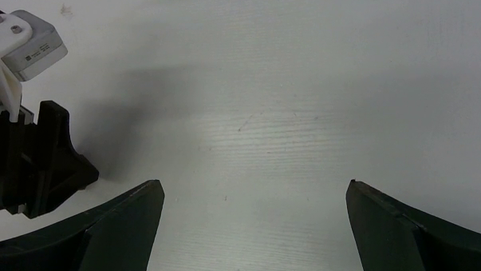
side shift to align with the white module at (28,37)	15.2 centimeters to the left
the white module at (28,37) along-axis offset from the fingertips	10.8 centimeters
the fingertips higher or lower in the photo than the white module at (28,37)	lower
